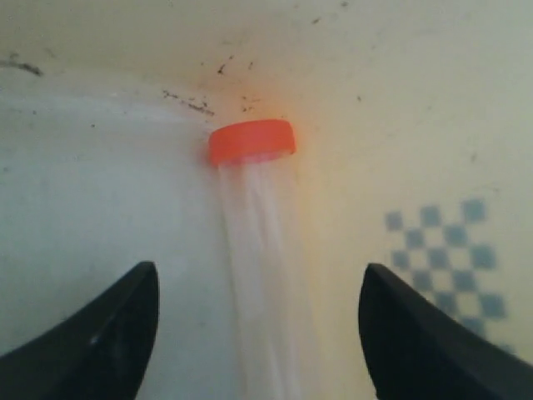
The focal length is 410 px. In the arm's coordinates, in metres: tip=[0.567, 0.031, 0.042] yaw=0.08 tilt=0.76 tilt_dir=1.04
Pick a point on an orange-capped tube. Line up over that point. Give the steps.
Orange-capped tube: pixel (280, 360)
Going straight down, the gripper lands at: (209, 291)
Offset right in the image ≈ 0.028 m
Offset up in the image ≈ -0.025 m
Image right, in the arm's axes = (cos(yaw), sin(yaw)) = (cos(0.08), sin(0.08)) = (0.997, 0.080)
Image up, in the arm's axes = (-sin(yaw), cos(yaw)) = (-0.080, 0.997)
Move = offset right × image right + offset up × image up = 0.028 × (0.997, 0.080) + (-0.025) × (-0.080, 0.997) = (0.030, -0.023) m
New position = tip + move = (0.567, 0.031) + (0.030, -0.023) = (0.597, 0.008) m
Length of the move = √(0.030² + (-0.023)²) = 0.038 m
Lined up to begin with (within 0.02 m)? 0.038 ≥ 0.02, so no
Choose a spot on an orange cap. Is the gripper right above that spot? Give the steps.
Orange cap: pixel (256, 141)
Going straight down, the gripper lands at: (209, 291)
Offset right in the image ≈ 0.007 m
Offset up in the image ≈ 0.057 m
Image right, in the arm's axes = (cos(yaw), sin(yaw)) = (cos(0.08), sin(0.08)) = (0.997, 0.080)
Image up, in the arm's axes = (-sin(yaw), cos(yaw)) = (-0.080, 0.997)
Move = offset right × image right + offset up × image up = 0.007 × (0.997, 0.080) + 0.057 × (-0.080, 0.997) = (0.002, 0.057) m
New position = tip + move = (0.567, 0.031) + (0.002, 0.057) = (0.569, 0.088) m
Length of the move = √(0.002² + 0.057²) = 0.057 m
Lined up (within 0.02 m)? 0.057 ≥ 0.02, so no
